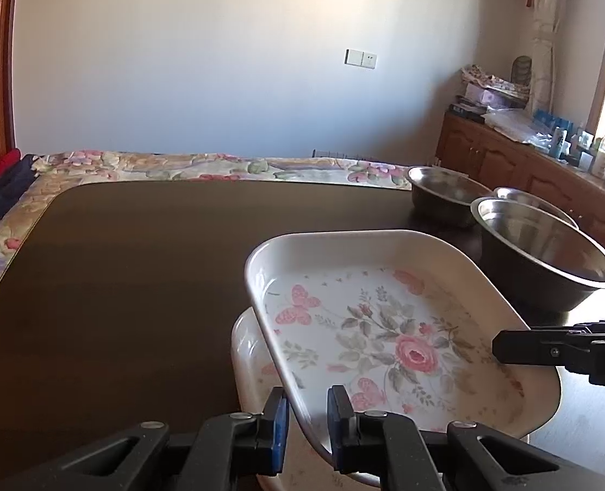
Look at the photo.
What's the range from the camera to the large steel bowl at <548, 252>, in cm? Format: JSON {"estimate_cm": 42.0}
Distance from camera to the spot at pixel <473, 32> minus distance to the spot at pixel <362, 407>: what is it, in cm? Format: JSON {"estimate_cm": 191.1}
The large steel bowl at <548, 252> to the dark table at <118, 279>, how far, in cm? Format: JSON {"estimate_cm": 45.5}
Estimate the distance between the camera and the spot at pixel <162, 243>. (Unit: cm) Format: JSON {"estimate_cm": 35.8}
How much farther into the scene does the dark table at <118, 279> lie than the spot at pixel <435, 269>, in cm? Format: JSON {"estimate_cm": 4.6}
